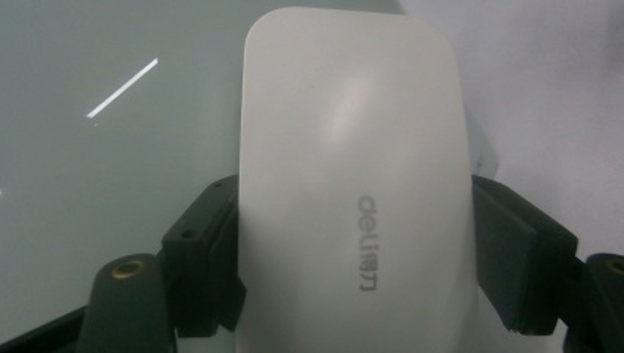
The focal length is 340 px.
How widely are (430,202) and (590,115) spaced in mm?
181

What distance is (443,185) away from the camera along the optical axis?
0.083m

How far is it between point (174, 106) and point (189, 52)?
1.8 centimetres

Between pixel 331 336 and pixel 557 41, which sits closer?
pixel 331 336

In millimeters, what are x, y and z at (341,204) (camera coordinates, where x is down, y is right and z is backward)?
(6, 7, -78)

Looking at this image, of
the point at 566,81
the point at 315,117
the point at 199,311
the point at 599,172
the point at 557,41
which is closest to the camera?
the point at 199,311

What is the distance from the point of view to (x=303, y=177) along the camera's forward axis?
0.261 ft

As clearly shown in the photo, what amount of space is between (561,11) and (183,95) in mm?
321

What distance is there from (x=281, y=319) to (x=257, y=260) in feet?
0.043

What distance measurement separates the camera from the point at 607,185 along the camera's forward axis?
16.2 centimetres

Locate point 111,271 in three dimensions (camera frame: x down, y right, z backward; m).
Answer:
(0.018, -0.037, -0.064)

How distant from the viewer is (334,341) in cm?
7.1

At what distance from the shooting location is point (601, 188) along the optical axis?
0.163 meters

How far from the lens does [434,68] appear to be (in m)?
0.094

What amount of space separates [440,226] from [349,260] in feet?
0.077

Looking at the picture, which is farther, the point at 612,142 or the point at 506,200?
the point at 612,142

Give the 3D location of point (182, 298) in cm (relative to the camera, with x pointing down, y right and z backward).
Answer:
(2.3, -2.4, -6.5)

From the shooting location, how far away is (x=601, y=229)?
150mm

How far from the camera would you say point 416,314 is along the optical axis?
7.4 centimetres

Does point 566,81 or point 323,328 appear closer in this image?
point 323,328

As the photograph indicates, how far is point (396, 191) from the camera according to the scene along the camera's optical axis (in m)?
0.080

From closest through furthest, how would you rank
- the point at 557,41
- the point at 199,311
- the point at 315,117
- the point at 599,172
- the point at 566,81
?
the point at 199,311, the point at 315,117, the point at 599,172, the point at 566,81, the point at 557,41

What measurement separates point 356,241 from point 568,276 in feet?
0.132
